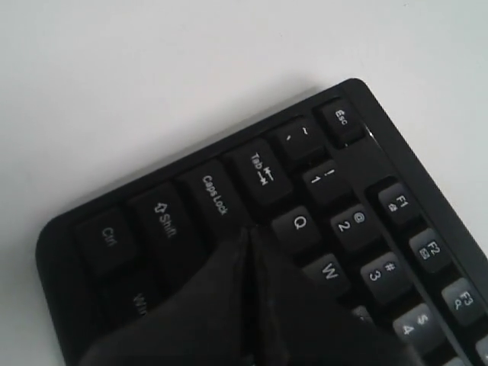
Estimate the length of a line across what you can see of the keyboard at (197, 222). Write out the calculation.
True span ≈ 14.7 cm
Endpoints: (49, 222), (461, 222)
Apparent span = 461 - 49 = 412 px
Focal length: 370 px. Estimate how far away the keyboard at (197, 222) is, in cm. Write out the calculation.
Depth = focal length · true span / apparent span = 370 · 14.7 / 412 = 13.2 cm
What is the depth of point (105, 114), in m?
0.16
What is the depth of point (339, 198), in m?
0.14
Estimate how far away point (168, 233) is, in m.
0.13
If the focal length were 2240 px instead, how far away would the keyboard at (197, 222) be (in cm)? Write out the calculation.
Depth = focal length · true span / apparent span = 2240 · 14.7 / 412 = 79.9 cm
